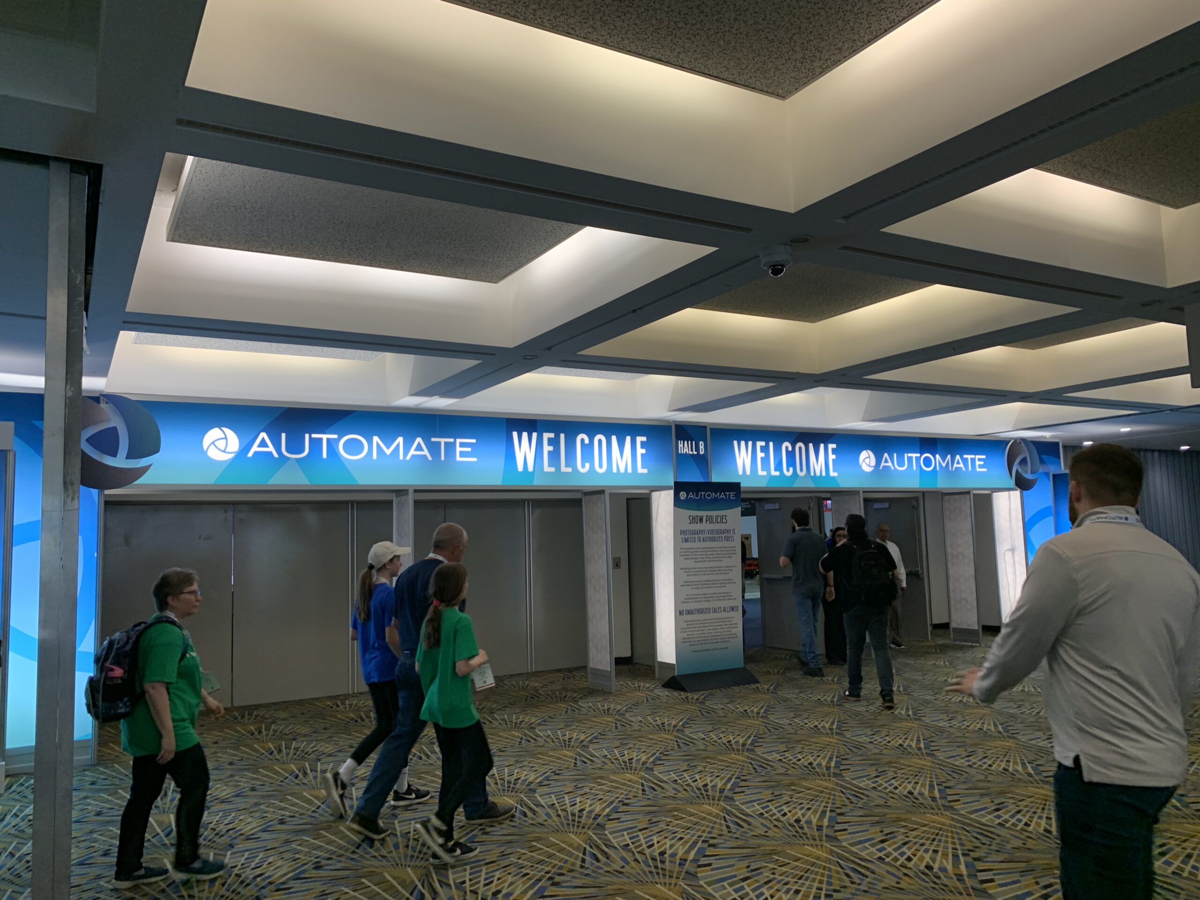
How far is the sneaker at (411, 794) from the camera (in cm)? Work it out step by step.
Edge pixels: (390, 798), (431, 792)
True size parallel to the image plane ≈ 26.1 cm
Size in pixels = √((431 - 390)² + (798 - 792)²) = 41 px
Focal length ≈ 900 px
Depth = focal length × true size / size in pixels = 900 × 26.1 / 41 = 572.9 cm
